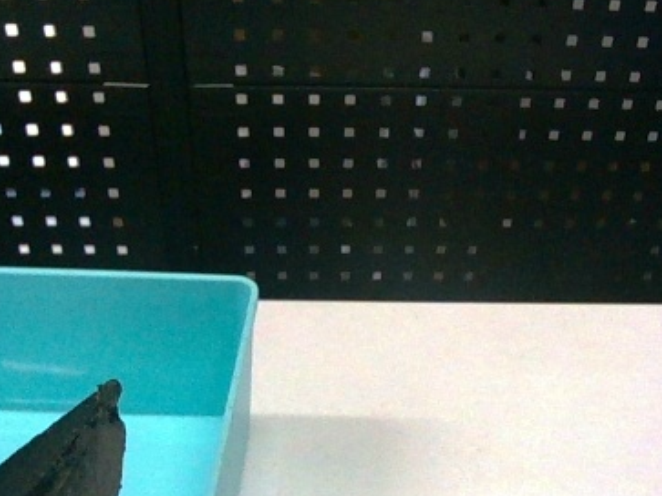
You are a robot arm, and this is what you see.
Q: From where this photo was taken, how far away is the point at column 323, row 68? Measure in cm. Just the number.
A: 75.2
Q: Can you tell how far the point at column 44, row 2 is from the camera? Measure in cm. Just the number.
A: 71.0
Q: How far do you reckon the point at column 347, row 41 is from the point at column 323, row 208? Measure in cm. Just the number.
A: 19.2
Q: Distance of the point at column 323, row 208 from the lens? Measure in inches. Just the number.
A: 32.9
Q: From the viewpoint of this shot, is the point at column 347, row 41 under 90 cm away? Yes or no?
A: yes
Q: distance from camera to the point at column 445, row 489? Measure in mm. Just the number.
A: 408
